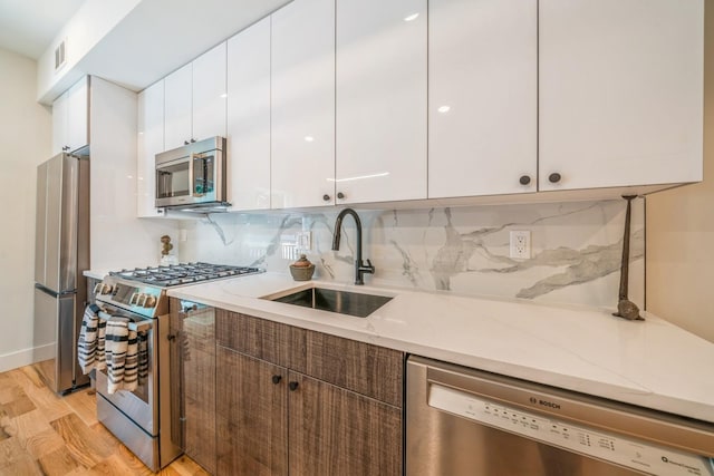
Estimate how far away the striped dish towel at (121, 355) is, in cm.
132.4
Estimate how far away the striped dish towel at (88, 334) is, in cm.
150.2
